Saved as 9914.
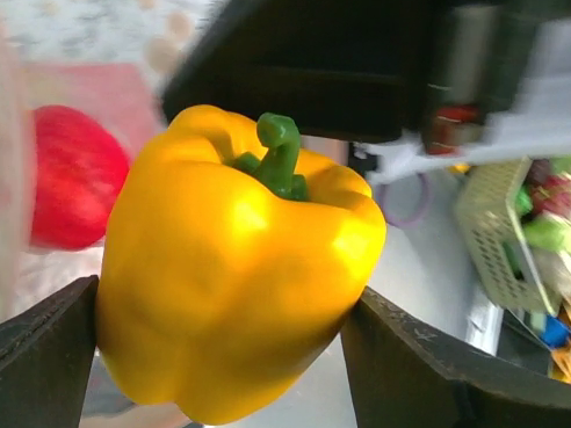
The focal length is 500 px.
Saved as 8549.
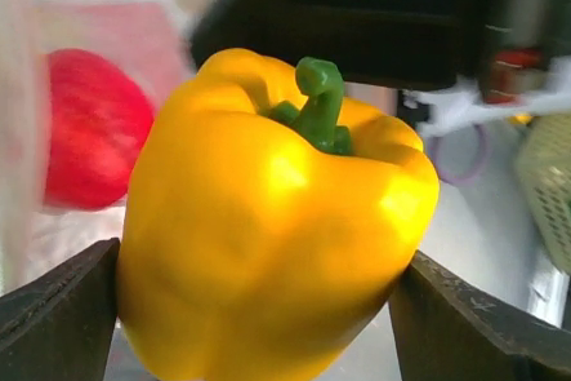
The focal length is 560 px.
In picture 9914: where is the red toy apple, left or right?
Left
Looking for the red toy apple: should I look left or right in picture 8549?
Left
